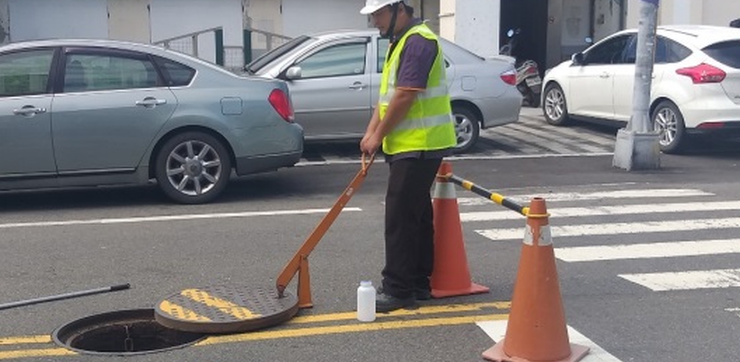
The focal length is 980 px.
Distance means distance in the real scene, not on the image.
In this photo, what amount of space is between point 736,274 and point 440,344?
2.62m

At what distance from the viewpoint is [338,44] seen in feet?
40.0

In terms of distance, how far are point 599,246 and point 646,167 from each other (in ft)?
14.6

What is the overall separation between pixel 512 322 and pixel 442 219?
1217mm

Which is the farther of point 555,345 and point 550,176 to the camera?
point 550,176

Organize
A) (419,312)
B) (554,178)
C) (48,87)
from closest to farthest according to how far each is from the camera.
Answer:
(419,312), (48,87), (554,178)

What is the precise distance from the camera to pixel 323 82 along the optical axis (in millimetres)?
12020

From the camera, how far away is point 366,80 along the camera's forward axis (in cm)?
1212

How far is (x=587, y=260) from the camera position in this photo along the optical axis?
714 centimetres

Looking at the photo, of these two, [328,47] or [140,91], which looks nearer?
[140,91]

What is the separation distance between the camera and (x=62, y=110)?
8.85 metres

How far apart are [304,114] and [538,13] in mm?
10495

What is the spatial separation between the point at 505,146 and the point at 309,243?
8.30 metres

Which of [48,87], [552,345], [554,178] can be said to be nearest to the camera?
[552,345]

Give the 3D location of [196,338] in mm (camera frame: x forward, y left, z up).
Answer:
(5436, 965, -879)

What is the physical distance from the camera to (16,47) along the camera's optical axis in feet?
29.4

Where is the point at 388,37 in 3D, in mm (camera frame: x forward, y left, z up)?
(5818, -112, 855)

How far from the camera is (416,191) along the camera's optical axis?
576 centimetres

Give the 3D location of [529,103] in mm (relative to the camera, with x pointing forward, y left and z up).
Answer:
(18372, -2979, 1458)

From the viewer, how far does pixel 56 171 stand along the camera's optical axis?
895 centimetres

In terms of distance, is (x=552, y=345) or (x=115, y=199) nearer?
(x=552, y=345)

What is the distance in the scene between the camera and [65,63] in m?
9.00

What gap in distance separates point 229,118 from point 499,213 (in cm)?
269
